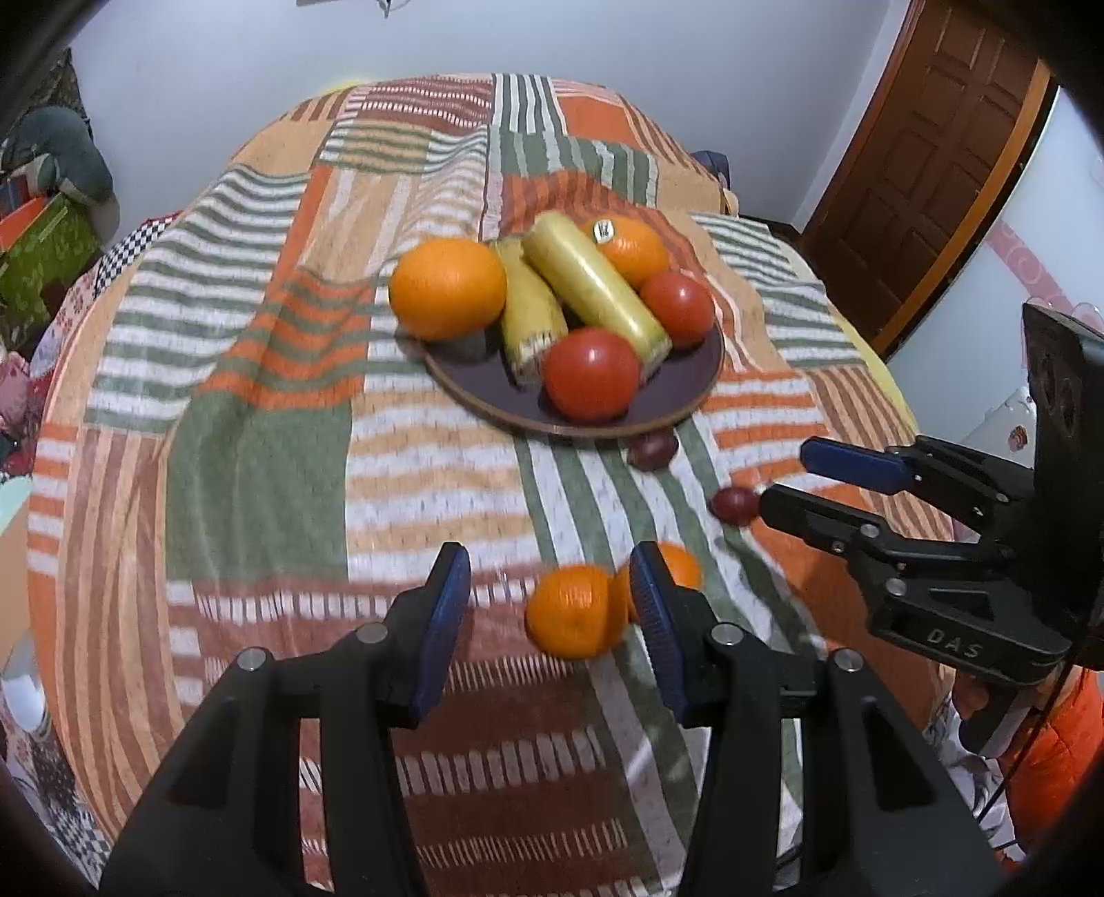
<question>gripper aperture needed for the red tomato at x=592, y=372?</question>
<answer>Something like 46 mm.</answer>
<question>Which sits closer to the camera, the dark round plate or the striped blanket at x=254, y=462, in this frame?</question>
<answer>The striped blanket is closest.</answer>
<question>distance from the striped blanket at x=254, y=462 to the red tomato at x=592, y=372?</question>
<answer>Just about 170 mm.</answer>
